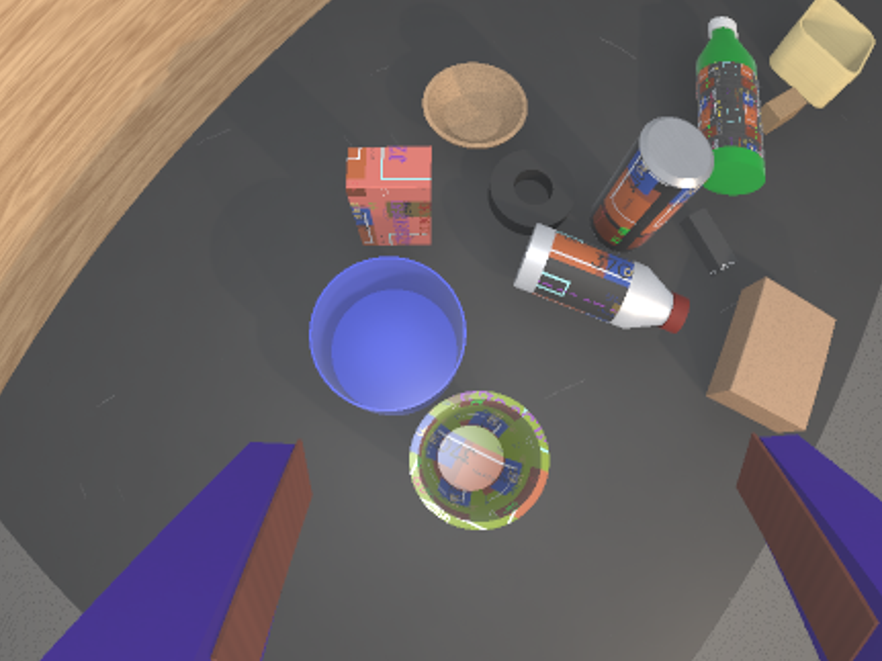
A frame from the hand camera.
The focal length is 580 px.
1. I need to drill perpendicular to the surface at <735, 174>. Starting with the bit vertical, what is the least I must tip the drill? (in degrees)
90 degrees
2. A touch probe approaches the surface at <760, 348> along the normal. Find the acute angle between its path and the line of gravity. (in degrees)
0 degrees
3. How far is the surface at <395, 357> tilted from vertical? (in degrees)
90 degrees
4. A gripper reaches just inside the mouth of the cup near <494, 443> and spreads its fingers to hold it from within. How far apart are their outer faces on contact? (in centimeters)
7.4 centimeters
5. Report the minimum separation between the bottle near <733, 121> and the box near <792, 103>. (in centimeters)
1.2 centimeters
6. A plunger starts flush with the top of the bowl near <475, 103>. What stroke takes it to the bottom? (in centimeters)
2.0 centimeters
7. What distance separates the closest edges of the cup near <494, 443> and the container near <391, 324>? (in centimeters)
0.7 centimeters
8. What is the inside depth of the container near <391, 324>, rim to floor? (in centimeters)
7.0 centimeters
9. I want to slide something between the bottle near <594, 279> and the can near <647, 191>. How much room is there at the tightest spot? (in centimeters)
1.3 centimeters
